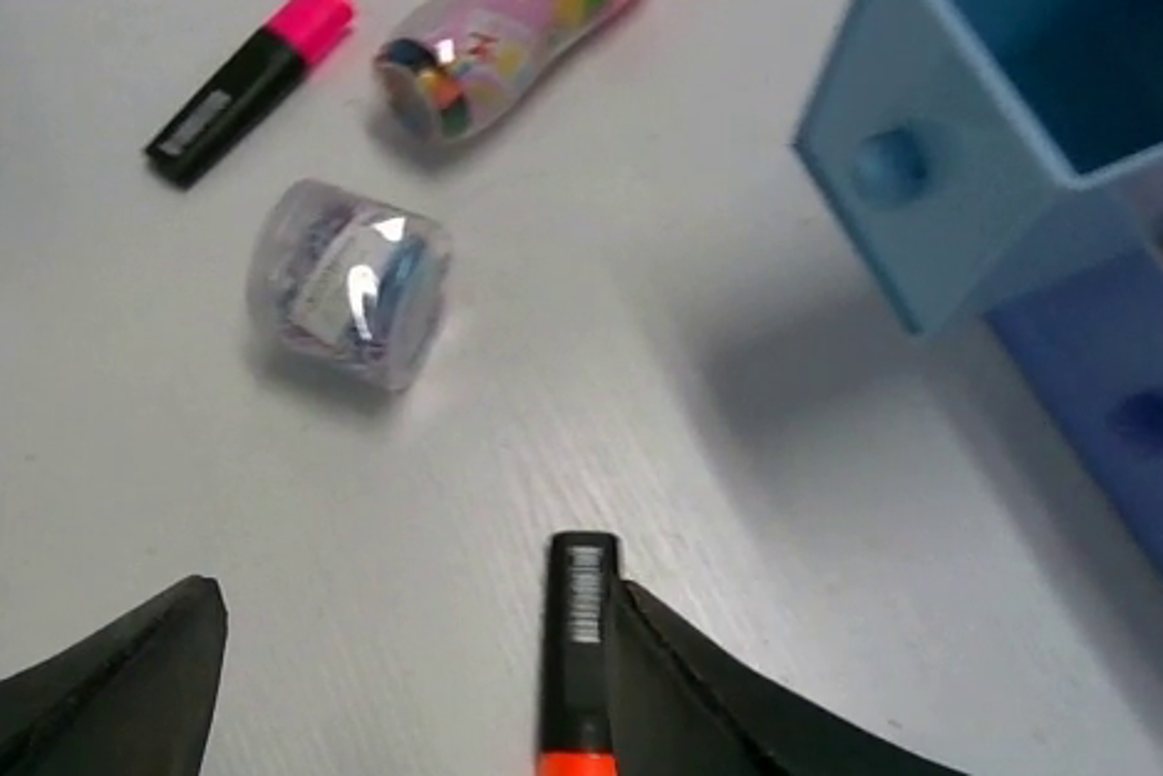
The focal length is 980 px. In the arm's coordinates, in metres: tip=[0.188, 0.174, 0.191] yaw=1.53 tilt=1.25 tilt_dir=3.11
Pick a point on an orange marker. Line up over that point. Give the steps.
Orange marker: at (576, 700)
Where the gripper would land: (445, 740)
Error right in the image ≈ 0.042 m
Error up in the image ≈ 0.011 m
Image right, in the arm's axes = (cos(yaw), sin(yaw)) = (cos(1.53), sin(1.53)) = (0.041, 0.999)
Image up, in the arm's axes = (-sin(yaw), cos(yaw)) = (-0.999, 0.041)
Move = error right * image right + error up * image up = 0.042 * (0.041, 0.999) + 0.011 * (-0.999, 0.041) = (-0.009, 0.042) m
Goal = tip + move = (0.188, 0.174) + (-0.009, 0.042) = (0.179, 0.216) m
Distance to move = sqrt((-0.009)^2 + 0.042^2) = 0.043 m
Lined up already (within 0.02 m)? 0.043 >= 0.02, so no
